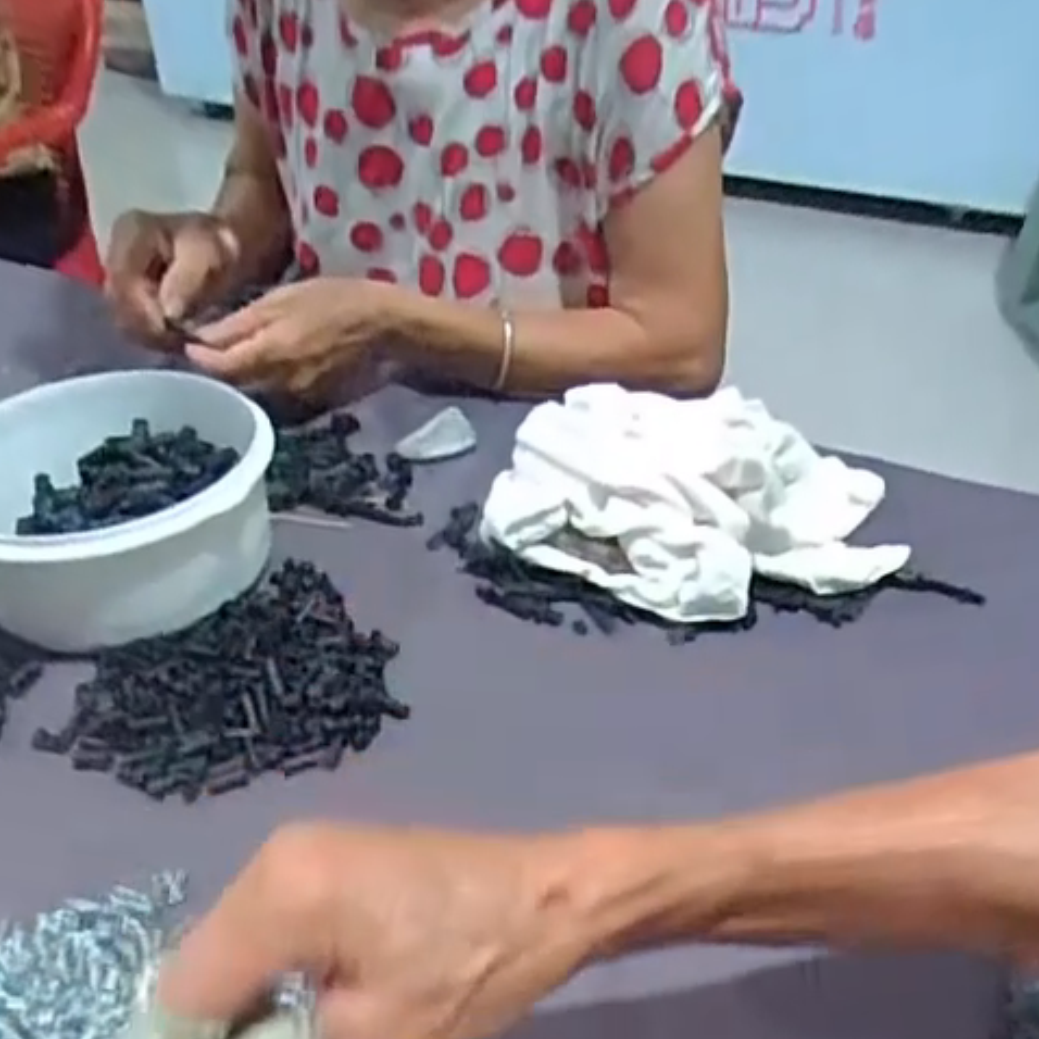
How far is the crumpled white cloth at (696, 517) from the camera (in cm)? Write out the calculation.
Endpoints: (525, 416), (897, 574)
Physical size ≈ 21.0 cm
Apparent size = sqrt((897 - 525)^2 + (574 - 416)^2) = 404 px
Focal length ≈ 1230 px
Distance from the camera = focal length * physical size / apparent size = 1230 * 21.0 / 404 = 63.9 cm
